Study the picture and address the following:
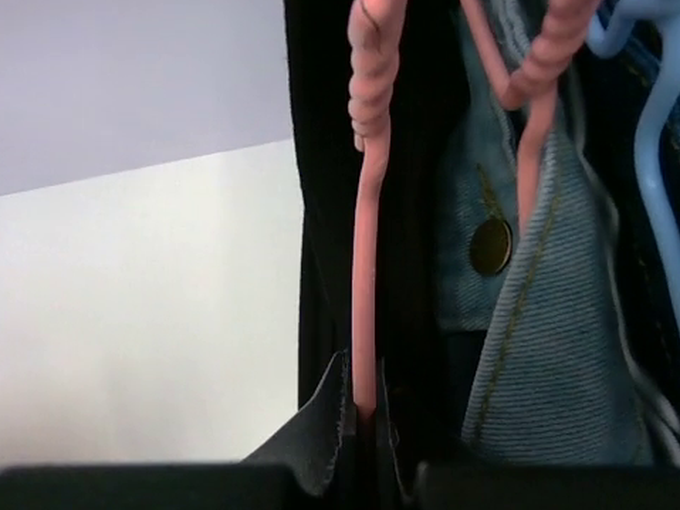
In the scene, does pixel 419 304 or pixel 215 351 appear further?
pixel 215 351

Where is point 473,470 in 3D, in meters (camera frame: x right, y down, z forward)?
(0.008, 0.013, 0.033)

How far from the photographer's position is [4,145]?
0.597 metres

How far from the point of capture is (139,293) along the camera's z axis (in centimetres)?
58.2

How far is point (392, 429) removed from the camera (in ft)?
0.298

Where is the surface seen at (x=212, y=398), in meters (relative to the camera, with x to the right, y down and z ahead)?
(-0.119, 0.135, 0.519)

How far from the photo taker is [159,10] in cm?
46.3

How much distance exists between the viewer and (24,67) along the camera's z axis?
504mm

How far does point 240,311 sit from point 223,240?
0.083 metres

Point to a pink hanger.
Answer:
(365, 233)

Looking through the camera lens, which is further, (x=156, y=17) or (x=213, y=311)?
(x=213, y=311)

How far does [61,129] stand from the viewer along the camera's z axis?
58.0 cm

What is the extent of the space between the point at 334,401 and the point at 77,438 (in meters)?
0.515

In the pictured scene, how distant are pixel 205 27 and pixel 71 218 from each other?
0.287 metres

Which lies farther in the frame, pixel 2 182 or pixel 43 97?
pixel 2 182

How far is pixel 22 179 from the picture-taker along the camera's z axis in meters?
0.654

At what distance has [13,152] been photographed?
607 millimetres

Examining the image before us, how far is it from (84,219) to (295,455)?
0.624 metres
